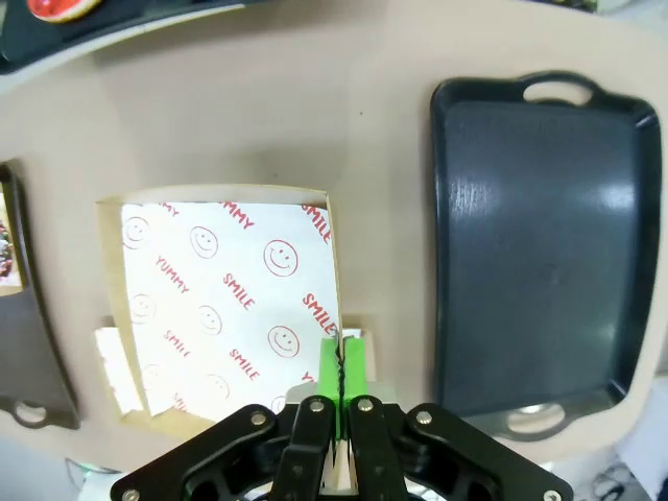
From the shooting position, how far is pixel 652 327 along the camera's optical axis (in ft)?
1.265

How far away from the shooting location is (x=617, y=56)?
0.304 m

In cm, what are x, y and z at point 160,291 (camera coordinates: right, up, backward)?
(-8.9, -1.6, -17.8)

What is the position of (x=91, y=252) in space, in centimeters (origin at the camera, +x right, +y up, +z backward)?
(-28.6, 0.9, -38.0)

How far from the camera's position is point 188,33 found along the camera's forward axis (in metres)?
0.320

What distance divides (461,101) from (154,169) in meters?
0.314

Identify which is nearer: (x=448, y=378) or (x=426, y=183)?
(x=426, y=183)

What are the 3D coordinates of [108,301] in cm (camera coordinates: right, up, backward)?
(-27.2, -5.0, -39.5)

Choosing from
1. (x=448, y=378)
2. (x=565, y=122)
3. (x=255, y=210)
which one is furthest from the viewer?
(x=448, y=378)

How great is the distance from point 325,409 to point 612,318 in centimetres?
44.6

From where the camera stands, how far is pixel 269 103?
33.8 cm

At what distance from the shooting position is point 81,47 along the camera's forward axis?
12.58 inches

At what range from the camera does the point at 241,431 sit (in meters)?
0.091

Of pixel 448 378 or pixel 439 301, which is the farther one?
pixel 448 378

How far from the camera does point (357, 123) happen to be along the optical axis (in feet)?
1.117

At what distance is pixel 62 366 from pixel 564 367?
670 mm

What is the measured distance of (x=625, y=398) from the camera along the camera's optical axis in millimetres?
384

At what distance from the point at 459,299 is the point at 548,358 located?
14.9cm

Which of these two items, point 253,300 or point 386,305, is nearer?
point 253,300

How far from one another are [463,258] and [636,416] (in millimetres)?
435

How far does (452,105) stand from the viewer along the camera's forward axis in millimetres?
327

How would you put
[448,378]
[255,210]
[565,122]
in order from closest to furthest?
[255,210], [565,122], [448,378]

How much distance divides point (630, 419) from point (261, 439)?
2.044 ft
